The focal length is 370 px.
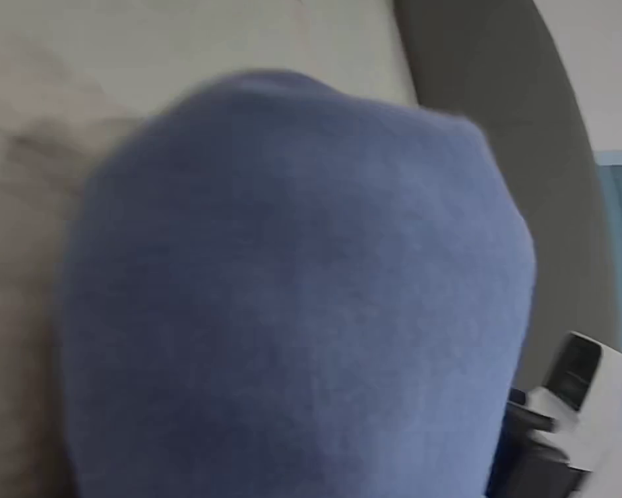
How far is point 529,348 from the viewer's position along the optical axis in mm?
803

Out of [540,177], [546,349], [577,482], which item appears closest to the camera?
[577,482]

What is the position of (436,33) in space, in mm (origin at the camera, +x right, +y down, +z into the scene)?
(414, -724, 1089)

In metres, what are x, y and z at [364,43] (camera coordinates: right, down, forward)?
(0.066, -0.254, 0.421)

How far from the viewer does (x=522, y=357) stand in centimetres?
80.4

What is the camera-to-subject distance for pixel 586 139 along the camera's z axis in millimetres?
846

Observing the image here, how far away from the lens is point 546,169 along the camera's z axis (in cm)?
87.4

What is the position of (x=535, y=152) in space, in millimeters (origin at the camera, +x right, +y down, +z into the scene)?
(605, -280, 893)

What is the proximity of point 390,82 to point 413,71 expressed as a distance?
60.0cm

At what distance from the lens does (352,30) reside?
0.37 meters

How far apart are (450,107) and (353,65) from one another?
0.81 m

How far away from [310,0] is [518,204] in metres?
0.84

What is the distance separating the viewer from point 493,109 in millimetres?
965

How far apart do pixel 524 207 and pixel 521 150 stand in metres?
0.17

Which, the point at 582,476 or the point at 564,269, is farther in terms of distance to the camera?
the point at 564,269

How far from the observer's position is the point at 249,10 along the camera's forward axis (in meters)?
0.15

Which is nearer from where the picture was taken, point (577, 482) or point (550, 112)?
point (577, 482)

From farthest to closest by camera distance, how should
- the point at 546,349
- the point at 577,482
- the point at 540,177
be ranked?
the point at 540,177
the point at 546,349
the point at 577,482

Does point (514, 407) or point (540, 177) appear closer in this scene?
point (514, 407)

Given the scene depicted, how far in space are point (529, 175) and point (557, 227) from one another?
154 millimetres

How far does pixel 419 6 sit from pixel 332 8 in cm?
112.1

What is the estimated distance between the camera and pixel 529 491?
0.13 metres

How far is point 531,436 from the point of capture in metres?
0.14
